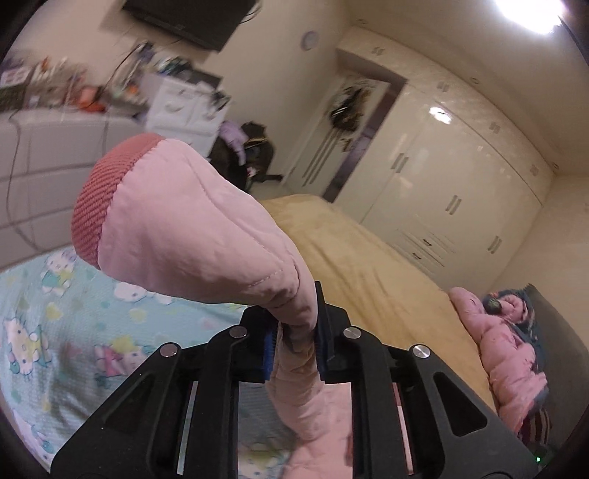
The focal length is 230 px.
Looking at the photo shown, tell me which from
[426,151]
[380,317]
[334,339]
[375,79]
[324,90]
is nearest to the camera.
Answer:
[334,339]

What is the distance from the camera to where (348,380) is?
0.07m

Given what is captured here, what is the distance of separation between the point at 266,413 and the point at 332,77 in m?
3.37

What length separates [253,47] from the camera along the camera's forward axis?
1269 millimetres

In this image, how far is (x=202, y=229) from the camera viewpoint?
5.8cm

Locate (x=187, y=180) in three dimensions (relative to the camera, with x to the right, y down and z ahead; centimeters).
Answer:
(-3.2, -1.7, 6.2)

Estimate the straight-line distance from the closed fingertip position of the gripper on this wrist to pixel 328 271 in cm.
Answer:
66.9

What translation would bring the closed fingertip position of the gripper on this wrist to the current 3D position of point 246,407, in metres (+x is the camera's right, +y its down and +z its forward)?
(-0.074, 0.230, 0.140)

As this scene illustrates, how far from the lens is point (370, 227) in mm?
2472

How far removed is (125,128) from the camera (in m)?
0.66

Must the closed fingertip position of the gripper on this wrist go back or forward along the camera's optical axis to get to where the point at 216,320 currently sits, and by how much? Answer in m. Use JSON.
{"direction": "forward", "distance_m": 0.252}

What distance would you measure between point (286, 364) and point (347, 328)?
42mm

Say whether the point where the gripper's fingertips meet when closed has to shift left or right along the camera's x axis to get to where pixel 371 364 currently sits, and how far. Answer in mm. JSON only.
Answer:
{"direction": "right", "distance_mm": 24}

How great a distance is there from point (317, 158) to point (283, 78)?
125.1 centimetres

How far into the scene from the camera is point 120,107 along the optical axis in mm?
653

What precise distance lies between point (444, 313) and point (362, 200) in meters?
1.59

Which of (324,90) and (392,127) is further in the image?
(324,90)

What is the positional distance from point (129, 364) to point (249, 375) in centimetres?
30.3

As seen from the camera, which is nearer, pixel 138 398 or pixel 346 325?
pixel 138 398

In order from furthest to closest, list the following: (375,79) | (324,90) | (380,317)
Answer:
(324,90)
(375,79)
(380,317)

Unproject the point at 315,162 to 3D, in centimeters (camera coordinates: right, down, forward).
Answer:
(28.1, -97.6, 291.9)

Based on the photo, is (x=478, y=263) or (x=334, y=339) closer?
(x=334, y=339)

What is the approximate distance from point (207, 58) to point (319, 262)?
4.709ft

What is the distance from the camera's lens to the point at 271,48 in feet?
4.61

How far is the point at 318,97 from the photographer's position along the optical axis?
2651 mm

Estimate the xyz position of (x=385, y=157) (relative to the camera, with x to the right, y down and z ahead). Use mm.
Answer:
(985, -847, 2229)

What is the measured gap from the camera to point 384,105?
219.5 centimetres
